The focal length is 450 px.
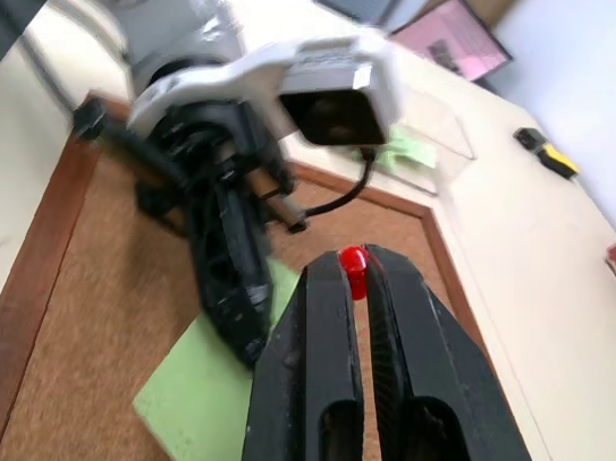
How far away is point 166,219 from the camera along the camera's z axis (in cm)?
19.6

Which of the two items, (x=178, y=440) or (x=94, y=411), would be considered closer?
(x=178, y=440)

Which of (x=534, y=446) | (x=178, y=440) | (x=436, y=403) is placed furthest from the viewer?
(x=534, y=446)

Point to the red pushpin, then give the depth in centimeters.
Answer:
(352, 258), 9.3 centimeters

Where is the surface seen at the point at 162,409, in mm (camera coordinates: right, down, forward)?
(-48, 59, 148)

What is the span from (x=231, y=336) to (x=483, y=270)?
0.320 metres

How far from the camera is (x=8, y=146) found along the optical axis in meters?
0.236

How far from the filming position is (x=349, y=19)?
0.675m

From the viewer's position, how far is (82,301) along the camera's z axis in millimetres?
197

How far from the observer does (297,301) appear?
8.0 cm

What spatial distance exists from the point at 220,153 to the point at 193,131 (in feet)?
0.050

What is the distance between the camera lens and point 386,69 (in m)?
0.167

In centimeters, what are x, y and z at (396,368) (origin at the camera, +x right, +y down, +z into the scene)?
(1.3, 2.0, 6.5)

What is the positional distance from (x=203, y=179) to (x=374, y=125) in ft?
0.231

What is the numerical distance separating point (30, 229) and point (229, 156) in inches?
4.17

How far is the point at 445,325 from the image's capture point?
71 mm

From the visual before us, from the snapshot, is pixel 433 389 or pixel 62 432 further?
pixel 62 432

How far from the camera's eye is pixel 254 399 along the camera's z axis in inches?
2.47
